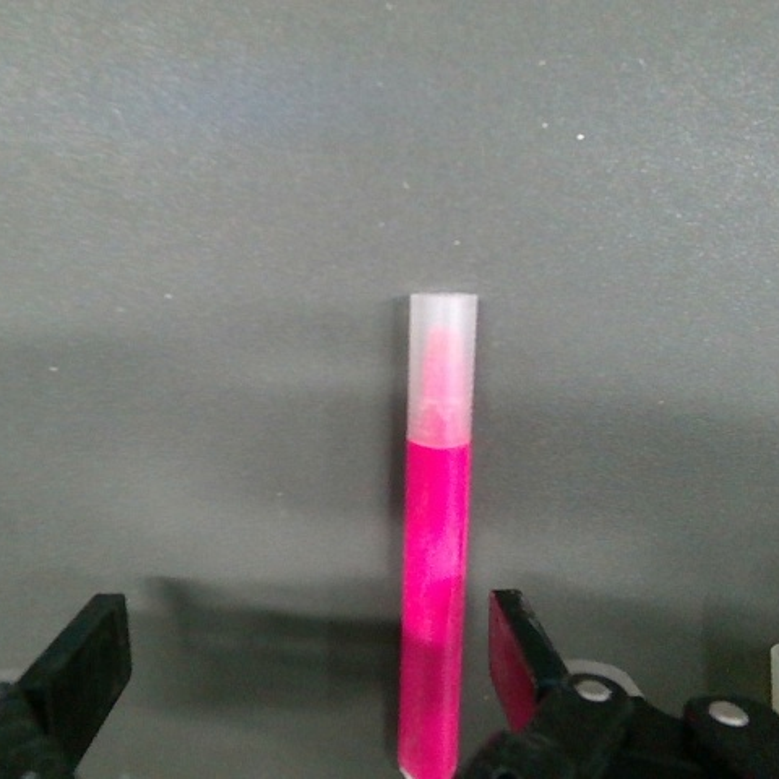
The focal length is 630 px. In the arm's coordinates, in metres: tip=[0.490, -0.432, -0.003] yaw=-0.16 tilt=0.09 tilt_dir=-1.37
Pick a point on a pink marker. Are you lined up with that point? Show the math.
Pink marker: pixel (440, 317)
Spot straight below the gripper: (311, 625)
Error right in the picture ≈ 0.032 m
Error up in the picture ≈ 0.082 m
Picture right, in the arm's axes = (cos(yaw), sin(yaw)) = (cos(-0.16), sin(-0.16)) = (0.987, -0.159)
Picture up, in the arm's axes = (-sin(yaw), cos(yaw)) = (0.159, 0.987)
Move = error right × picture right + error up × picture up = 0.032 × (0.987, -0.159) + 0.082 × (0.159, 0.987) = (0.045, 0.076) m
Goal = tip + move = (0.490, -0.432) + (0.045, 0.076) = (0.535, -0.356) m
Length of the move = √(0.045² + 0.076²) = 0.088 m
Lined up (within 0.02 m)? 0.088 ≥ 0.02, so no
